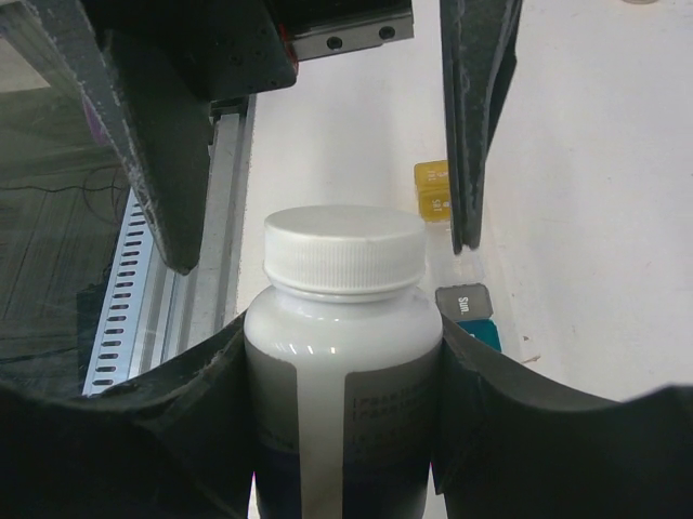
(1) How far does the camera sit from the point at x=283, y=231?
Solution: 3.6 inches, roughly.
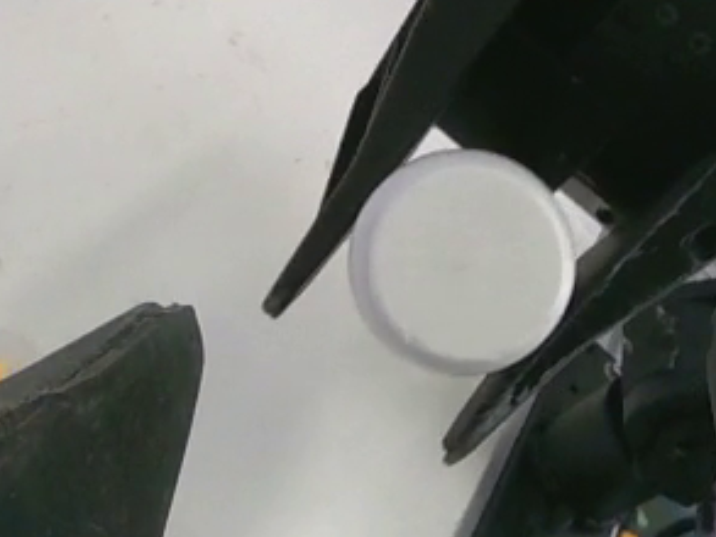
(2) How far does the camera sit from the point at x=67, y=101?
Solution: 18.4 inches, roughly.
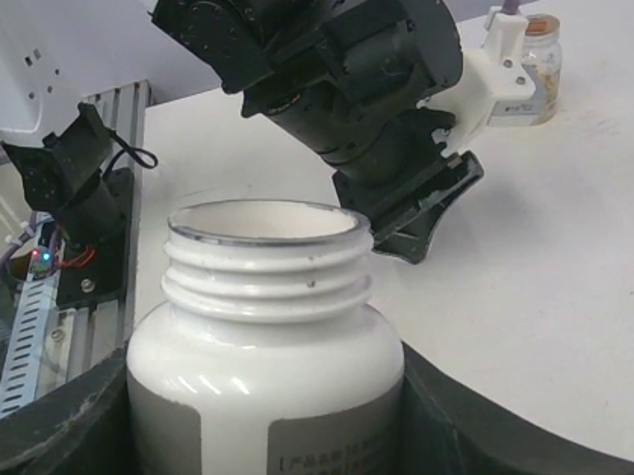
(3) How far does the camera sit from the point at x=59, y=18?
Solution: 30.0 inches, roughly.
